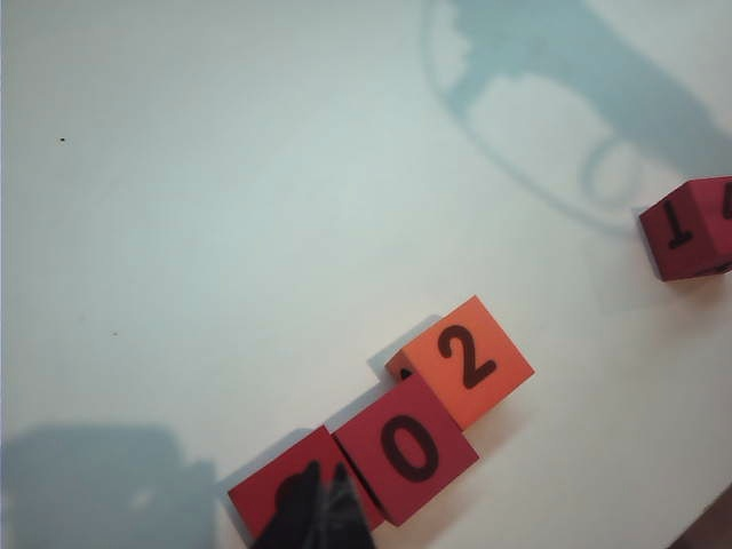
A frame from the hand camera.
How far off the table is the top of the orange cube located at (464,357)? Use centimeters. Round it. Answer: 5 centimeters
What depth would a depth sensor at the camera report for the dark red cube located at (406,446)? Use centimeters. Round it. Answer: 24 centimeters
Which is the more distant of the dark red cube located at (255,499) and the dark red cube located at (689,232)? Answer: the dark red cube located at (689,232)
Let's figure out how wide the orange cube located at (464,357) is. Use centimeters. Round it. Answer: 5 centimeters
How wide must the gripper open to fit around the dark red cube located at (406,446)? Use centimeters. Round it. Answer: 5 centimeters
